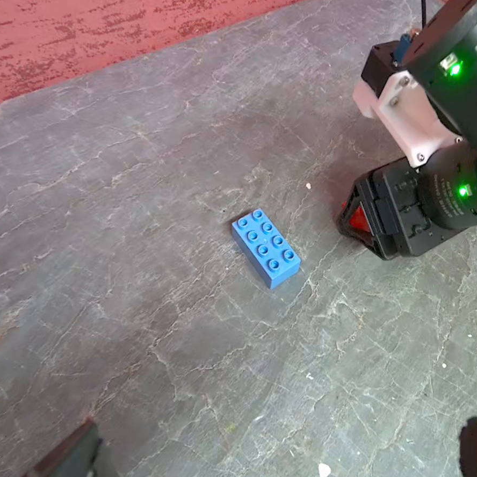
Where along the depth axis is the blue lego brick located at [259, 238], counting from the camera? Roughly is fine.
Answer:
Depth: 32cm.
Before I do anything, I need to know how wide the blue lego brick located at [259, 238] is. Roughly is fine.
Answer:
About 3cm, judging by the image.
